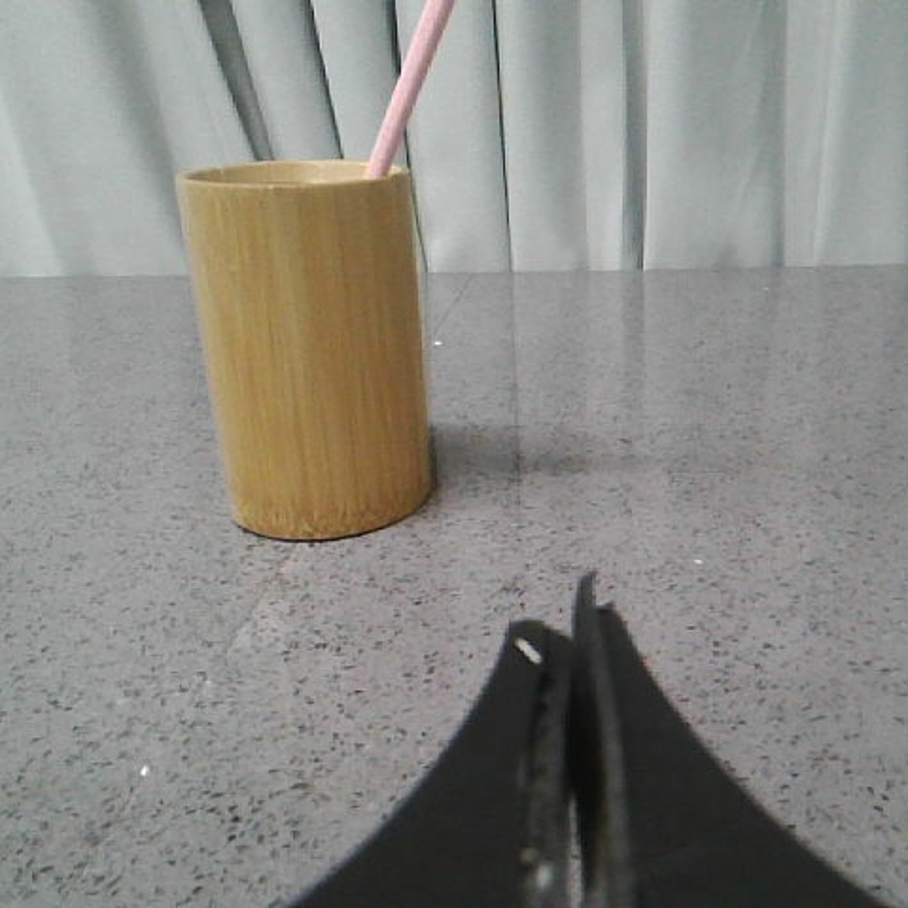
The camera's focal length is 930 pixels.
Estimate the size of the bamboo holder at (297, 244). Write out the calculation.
Actual span ≈ 14.9 cm
Edge pixels: (292, 162), (320, 537)
Apparent span = √((320 - 292)² + (537 - 162)²) = 376 px
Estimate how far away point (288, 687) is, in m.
0.271
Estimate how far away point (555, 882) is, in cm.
7.0
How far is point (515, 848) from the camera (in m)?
0.068
